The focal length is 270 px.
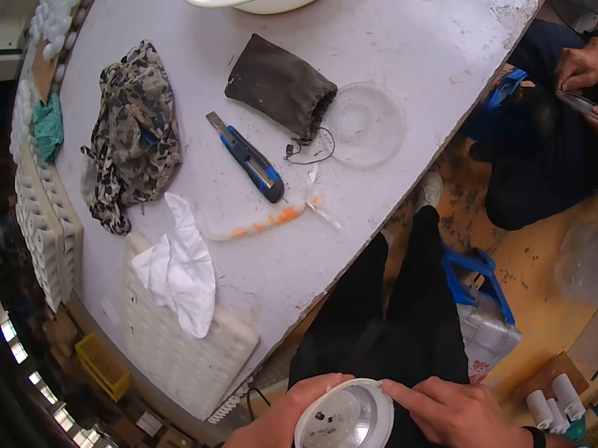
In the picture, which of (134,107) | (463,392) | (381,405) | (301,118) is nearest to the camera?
(463,392)

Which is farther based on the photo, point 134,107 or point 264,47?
point 134,107

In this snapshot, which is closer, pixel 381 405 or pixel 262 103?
pixel 381 405

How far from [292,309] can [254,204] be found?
0.194 meters

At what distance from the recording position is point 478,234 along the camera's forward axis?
100.9 centimetres

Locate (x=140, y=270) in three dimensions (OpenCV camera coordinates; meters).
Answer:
(-0.343, 0.100, 0.495)

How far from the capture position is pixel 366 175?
35.5 centimetres

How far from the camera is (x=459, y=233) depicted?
1038 mm

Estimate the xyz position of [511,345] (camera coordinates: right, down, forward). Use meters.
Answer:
(0.571, 0.358, 0.515)

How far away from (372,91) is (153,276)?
1.725 ft

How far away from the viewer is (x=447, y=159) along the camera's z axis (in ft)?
3.170

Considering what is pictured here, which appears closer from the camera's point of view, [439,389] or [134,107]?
[439,389]

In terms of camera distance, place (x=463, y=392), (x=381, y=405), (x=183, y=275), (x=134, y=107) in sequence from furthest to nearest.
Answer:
(x=183, y=275)
(x=134, y=107)
(x=381, y=405)
(x=463, y=392)

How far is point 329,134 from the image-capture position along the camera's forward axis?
0.351 m

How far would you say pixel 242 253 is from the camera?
0.459m

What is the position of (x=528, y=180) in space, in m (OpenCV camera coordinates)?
(0.472, -0.087, 0.400)

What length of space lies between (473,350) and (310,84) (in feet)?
2.384

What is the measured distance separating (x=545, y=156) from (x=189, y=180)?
2.361 ft

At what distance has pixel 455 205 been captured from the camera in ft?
3.297

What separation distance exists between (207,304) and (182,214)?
17.6cm

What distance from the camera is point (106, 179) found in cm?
50.0

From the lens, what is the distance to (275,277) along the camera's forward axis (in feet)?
1.489

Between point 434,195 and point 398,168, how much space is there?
2.472 feet
